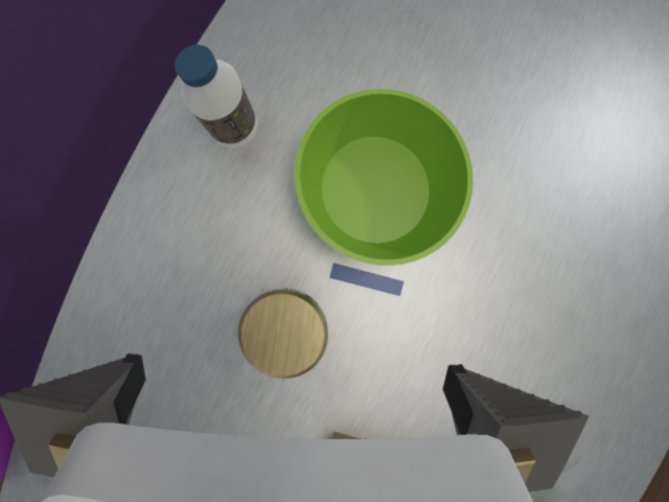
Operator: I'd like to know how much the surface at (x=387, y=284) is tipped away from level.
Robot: 0°.
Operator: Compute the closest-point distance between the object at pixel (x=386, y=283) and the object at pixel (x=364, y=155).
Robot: 22 millimeters.
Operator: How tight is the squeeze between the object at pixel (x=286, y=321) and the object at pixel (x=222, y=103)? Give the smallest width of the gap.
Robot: 151 millimeters.
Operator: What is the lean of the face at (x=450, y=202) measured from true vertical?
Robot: 13°.
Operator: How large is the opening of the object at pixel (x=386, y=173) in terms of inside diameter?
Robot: 144 millimeters.
